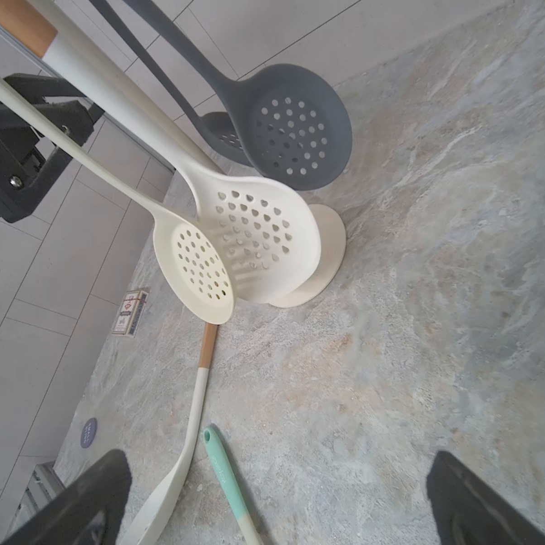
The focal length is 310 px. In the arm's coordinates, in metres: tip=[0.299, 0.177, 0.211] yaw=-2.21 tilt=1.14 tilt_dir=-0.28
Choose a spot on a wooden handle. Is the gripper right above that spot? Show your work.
Wooden handle: pixel (18, 17)
Going straight down, the gripper lands at: (438, 481)
Error right in the image ≈ -0.079 m
Error up in the image ≈ 0.184 m
Image right, in the arm's axes = (cos(yaw), sin(yaw)) = (cos(-2.21), sin(-2.21)) = (-0.597, -0.803)
Image up, in the arm's axes = (-sin(yaw), cos(yaw)) = (0.803, -0.597)
Move = error right × image right + error up × image up = -0.079 × (-0.597, -0.803) + 0.184 × (0.803, -0.597) = (0.195, -0.046) m
Goal = tip + move = (0.299, 0.177) + (0.195, -0.046) = (0.494, 0.131) m
Length of the move = √(0.195² + (-0.046)²) = 0.200 m
Lined up (within 0.02 m)? 0.200 ≥ 0.02, so no
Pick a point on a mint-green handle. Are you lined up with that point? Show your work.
Mint-green handle: pixel (218, 458)
Going straight down, the gripper lands at: (438, 481)
Error right in the image ≈ -0.228 m
Error up in the image ≈ 0.023 m
Image right, in the arm's axes = (cos(yaw), sin(yaw)) = (cos(-2.21), sin(-2.21)) = (-0.597, -0.803)
Image up, in the arm's axes = (-sin(yaw), cos(yaw)) = (0.803, -0.597)
Move = error right × image right + error up × image up = -0.228 × (-0.597, -0.803) + 0.023 × (0.803, -0.597) = (0.155, 0.169) m
Goal = tip + move = (0.299, 0.177) + (0.155, 0.169) = (0.454, 0.346) m
Length of the move = √(0.155² + 0.169²) = 0.229 m
Lined up (within 0.02 m)? 0.229 ≥ 0.02, so no
